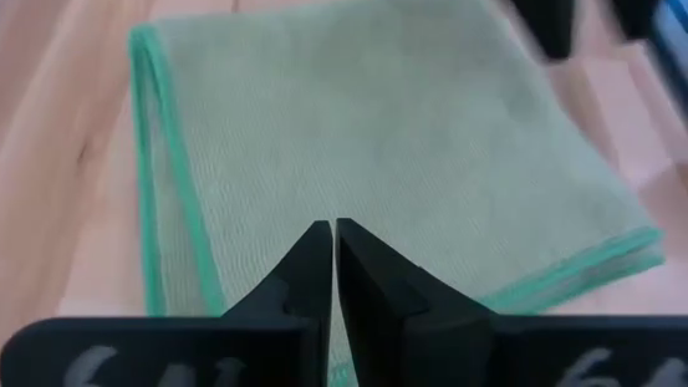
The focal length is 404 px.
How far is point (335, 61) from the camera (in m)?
0.224
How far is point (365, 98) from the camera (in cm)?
21.4
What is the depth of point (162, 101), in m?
0.194
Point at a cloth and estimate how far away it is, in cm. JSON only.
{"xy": [366, 126], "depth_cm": 20.6}
